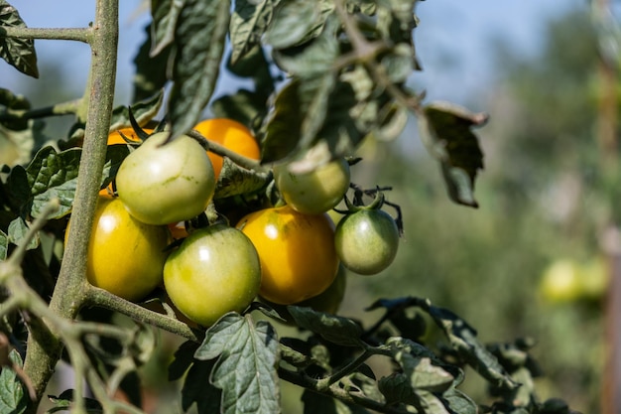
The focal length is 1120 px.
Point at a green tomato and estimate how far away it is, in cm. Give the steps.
Pixel: (212, 274)
Opposite edges: (177, 308), (249, 239)
Span in pixels = √((249 - 177)² + (308 - 239)²) = 100 px
Actual span ≈ 4.7 cm
Distance = focal length · actual span / span in pixels = 1120 · 4.7 / 100 = 52.6 cm
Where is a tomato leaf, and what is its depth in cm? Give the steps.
Pixel: (453, 147)
Opposite edges: (440, 102), (472, 207)
Span in pixels = √((472 - 440)² + (207 - 102)²) = 110 px
Actual span ≈ 4.5 cm
Distance = focal length · actual span / span in pixels = 1120 · 4.5 / 110 = 45.8 cm
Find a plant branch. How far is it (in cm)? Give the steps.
Pixel: (140, 313)
Opposite edges: (86, 292), (201, 338)
Span in pixels = √((201 - 86)² + (338 - 292)²) = 124 px
Actual span ≈ 5.7 cm
Distance = focal length · actual span / span in pixels = 1120 · 5.7 / 124 = 51.5 cm
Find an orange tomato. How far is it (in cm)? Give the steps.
Pixel: (228, 139)
Opposite edges: (195, 125), (260, 154)
Span in pixels = √((260 - 195)² + (154 - 125)²) = 71 px
Actual span ≈ 3.9 cm
Distance = focal length · actual span / span in pixels = 1120 · 3.9 / 71 = 61.5 cm
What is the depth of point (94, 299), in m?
0.507
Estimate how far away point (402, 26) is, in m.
0.450
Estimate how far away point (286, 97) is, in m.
0.458
